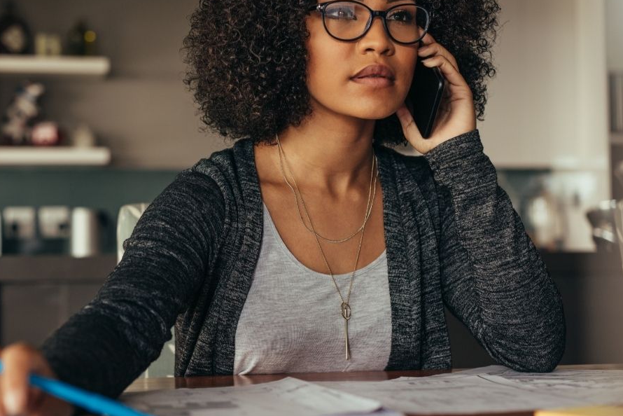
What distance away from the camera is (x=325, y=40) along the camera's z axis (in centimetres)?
124

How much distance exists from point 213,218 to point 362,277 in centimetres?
25

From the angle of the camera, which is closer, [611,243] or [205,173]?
[205,173]

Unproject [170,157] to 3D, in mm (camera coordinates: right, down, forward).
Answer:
(-771, -278, 4431)

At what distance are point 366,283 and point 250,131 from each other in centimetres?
32

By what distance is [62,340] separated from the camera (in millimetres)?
689

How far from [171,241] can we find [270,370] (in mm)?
240

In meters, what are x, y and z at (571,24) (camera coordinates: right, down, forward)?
(1.48, -1.05, 4.73)

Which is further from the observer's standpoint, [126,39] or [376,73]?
[126,39]

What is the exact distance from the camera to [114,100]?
4.37m

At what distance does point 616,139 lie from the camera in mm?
4289

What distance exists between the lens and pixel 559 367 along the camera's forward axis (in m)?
1.09

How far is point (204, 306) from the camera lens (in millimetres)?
1132

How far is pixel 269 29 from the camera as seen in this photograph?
1.29 meters

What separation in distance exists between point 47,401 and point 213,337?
20.9 inches

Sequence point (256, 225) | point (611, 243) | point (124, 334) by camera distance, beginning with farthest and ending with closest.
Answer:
point (611, 243), point (256, 225), point (124, 334)

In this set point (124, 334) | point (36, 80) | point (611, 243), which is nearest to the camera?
point (124, 334)

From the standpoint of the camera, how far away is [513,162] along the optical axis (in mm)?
4668

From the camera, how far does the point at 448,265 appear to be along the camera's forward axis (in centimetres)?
127

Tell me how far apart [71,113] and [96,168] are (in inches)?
12.7

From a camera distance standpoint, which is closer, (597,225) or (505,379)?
(505,379)

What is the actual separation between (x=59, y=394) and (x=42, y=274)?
172cm

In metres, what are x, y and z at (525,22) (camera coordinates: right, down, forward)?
(1.21, -1.05, 4.68)
